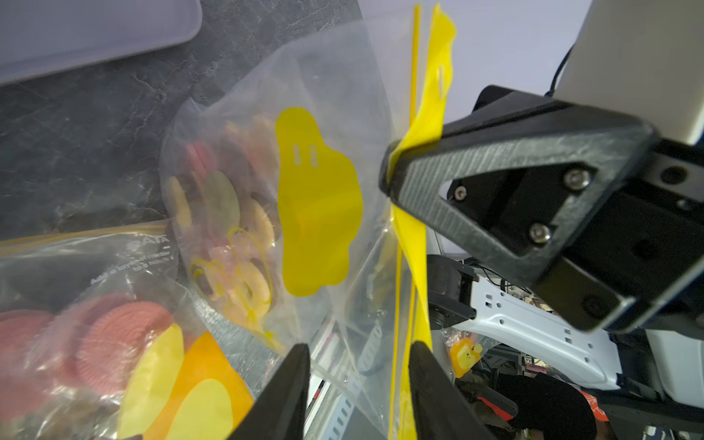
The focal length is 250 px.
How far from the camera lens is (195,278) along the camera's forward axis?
185mm

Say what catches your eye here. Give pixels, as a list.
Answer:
- cookies (228,213)

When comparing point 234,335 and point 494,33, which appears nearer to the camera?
point 234,335

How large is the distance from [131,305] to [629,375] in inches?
17.26

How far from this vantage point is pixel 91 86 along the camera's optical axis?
0.157 m

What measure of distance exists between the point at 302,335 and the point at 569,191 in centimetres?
15.2

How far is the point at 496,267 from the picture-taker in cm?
8.4

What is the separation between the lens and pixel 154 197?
181mm

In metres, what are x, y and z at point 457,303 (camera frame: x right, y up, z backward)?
(0.119, -0.094, -0.287)

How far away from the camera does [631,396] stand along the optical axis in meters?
0.252

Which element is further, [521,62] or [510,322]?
[521,62]

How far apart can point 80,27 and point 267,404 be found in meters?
0.230

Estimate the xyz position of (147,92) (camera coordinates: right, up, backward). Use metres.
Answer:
(-0.151, 0.085, -0.180)

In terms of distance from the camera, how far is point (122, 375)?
13.0 cm

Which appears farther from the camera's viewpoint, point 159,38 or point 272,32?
point 272,32

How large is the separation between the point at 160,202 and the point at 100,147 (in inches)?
1.75

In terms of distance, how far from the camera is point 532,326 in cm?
28.0

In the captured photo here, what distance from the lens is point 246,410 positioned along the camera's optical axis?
191 millimetres
